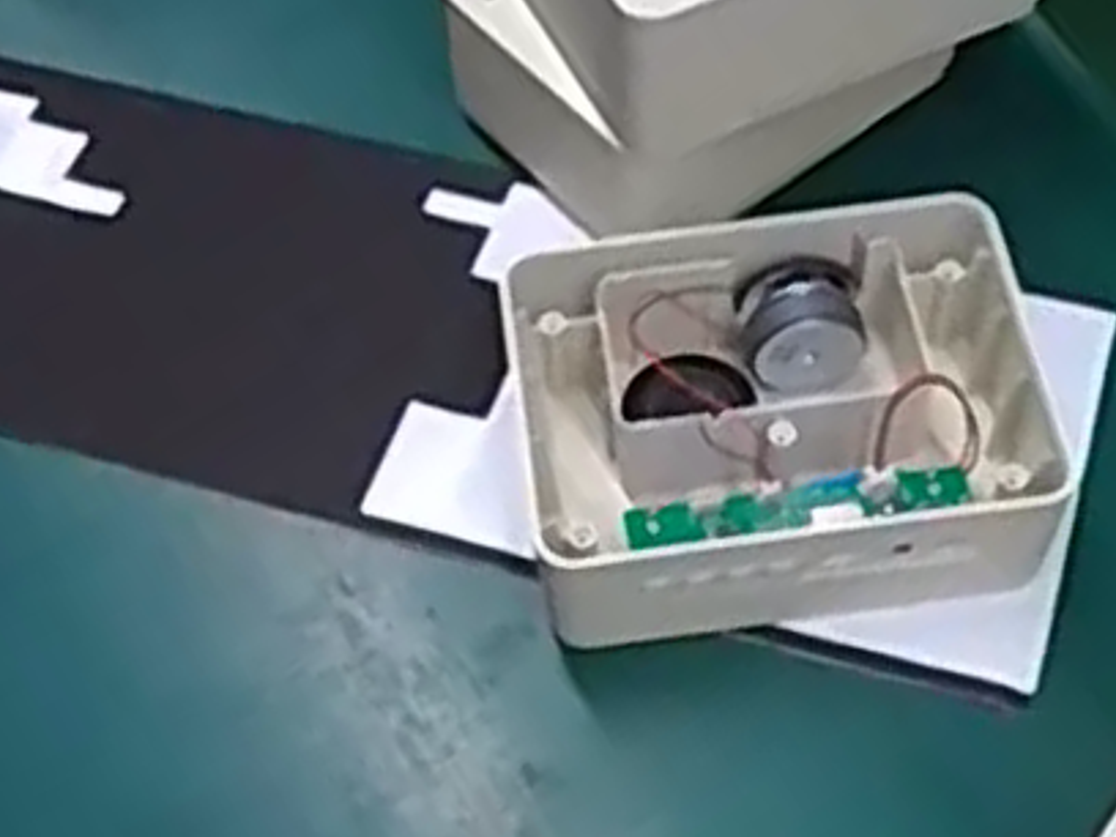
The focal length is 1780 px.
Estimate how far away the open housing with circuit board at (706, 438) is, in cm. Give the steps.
Edges: (523, 456), (1045, 379)
Physical size ≈ 14.9 cm
Size in the image = √((1045 − 523)² + (456 − 379)²) = 528 px
Distance = focal length × physical size ÷ size in the image = 1780 × 14.9 ÷ 528 = 50.2 cm
